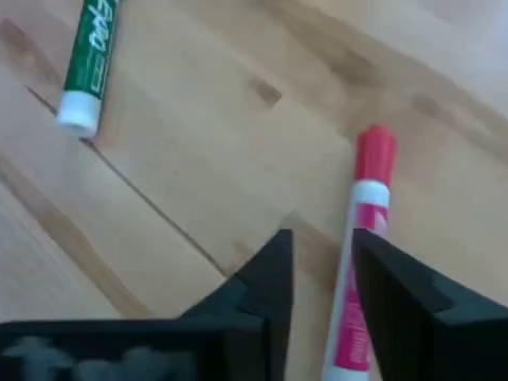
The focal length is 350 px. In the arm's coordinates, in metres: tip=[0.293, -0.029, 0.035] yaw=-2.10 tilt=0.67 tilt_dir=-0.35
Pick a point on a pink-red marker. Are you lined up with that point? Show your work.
Pink-red marker: pixel (352, 326)
Spot straight below the gripper: (334, 259)
Gap right in the image: about 0.007 m
Gap up in the image: about -0.026 m
Image right, in the arm's axes = (cos(yaw), sin(yaw)) = (cos(-2.10), sin(-2.10)) = (-0.505, -0.863)
Image up, in the arm's axes = (-sin(yaw), cos(yaw)) = (0.863, -0.505)
Move = gap right * image right + gap up * image up = 0.007 * (-0.505, -0.863) + (-0.026) * (0.863, -0.505) = (-0.026, 0.007) m
Target = tip + move = (0.293, -0.029) + (-0.026, 0.007) = (0.267, -0.022) m
Distance to move = sqrt((-0.026)^2 + 0.007^2) = 0.027 m
Lined up (within 0.02 m)? 0.027 >= 0.02, so no
